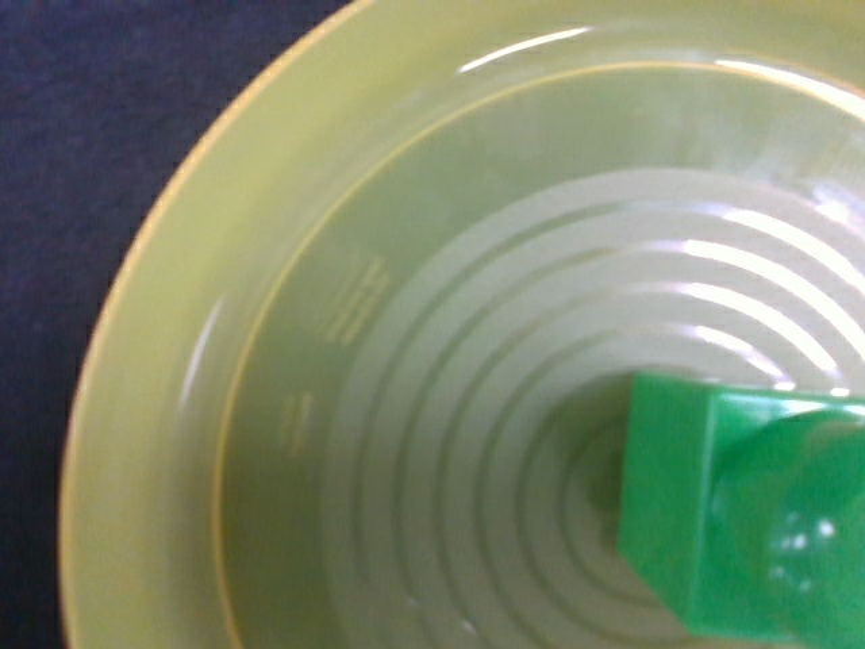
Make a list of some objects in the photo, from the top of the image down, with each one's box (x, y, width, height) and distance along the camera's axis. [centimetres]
1. yellow-green plastic plate: [61, 0, 804, 649], 14.3 cm
2. green toy block: [618, 373, 247, 276], 9.8 cm

